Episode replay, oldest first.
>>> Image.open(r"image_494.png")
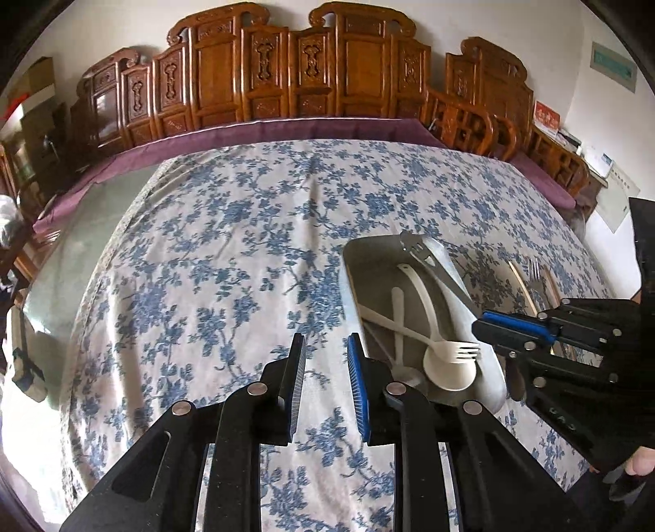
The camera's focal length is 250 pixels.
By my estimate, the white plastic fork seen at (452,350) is 22.6 centimeters from the camera.
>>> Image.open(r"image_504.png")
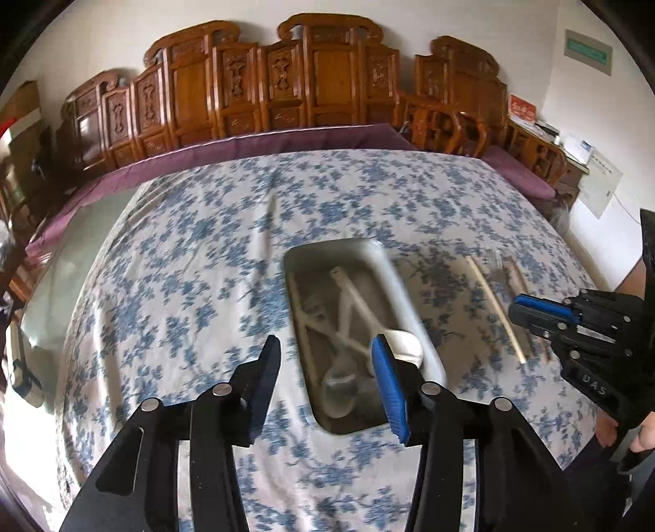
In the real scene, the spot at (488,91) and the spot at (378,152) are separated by 122.6 centimeters, point to point.
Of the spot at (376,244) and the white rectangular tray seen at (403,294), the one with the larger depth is the spot at (376,244).
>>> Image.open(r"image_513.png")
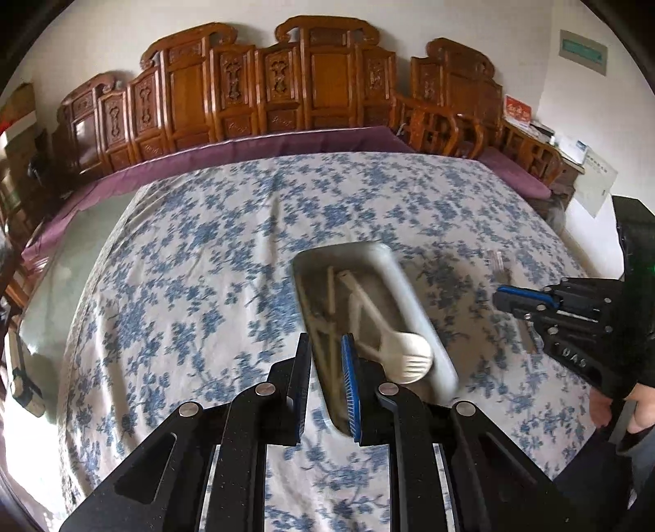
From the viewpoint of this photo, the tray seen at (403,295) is 27.5 centimeters away.
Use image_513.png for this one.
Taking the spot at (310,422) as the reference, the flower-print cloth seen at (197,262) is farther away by 13.1 centimeters.
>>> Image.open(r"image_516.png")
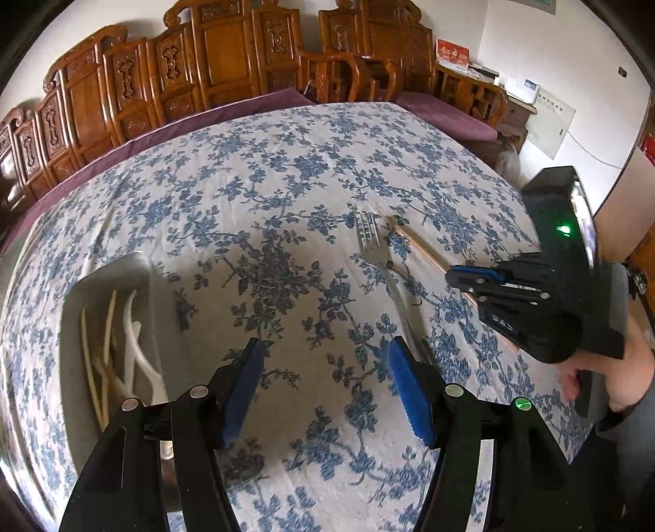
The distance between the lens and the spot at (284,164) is 33.9 centimeters.
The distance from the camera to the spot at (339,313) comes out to 21.2 centimeters.
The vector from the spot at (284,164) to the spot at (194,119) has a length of 78.2 centimeters.
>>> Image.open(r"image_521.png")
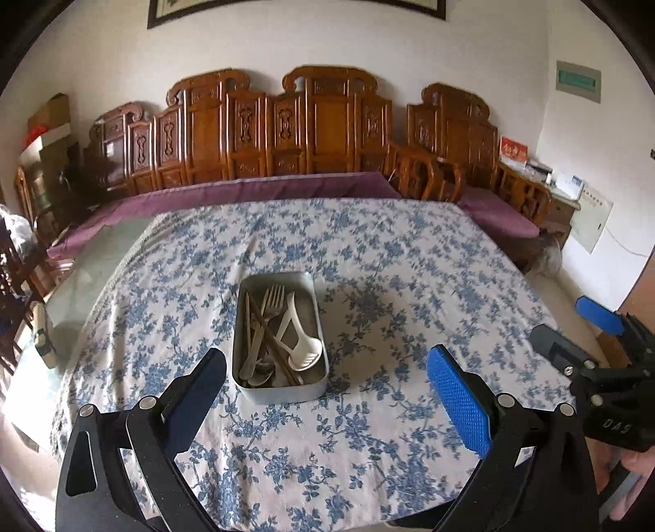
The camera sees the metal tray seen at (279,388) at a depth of 26.8 centimeters.
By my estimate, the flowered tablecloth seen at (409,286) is 48.5 centimeters from the camera.
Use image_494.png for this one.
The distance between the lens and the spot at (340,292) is 27.5 centimeters.
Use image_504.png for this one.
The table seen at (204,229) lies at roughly 39.2 centimeters from the camera.
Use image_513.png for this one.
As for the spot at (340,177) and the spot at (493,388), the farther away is the spot at (340,177).
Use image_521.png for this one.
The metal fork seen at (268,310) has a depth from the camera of 40.8 centimeters.
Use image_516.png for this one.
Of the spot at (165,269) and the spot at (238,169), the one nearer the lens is the spot at (165,269).
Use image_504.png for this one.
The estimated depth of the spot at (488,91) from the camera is 97.6 centimeters.
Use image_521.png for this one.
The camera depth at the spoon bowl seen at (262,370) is 31.8 centimeters.
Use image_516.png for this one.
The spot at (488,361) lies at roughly 18.7 centimeters from the camera.
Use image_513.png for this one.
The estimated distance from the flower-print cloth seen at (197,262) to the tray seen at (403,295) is 29.7 centimeters.
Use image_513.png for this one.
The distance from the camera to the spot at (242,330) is 28.0 centimeters.
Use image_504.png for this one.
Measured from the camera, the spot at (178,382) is 23.0 centimeters away.
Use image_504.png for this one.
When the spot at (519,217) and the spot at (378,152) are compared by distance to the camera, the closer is the spot at (519,217).
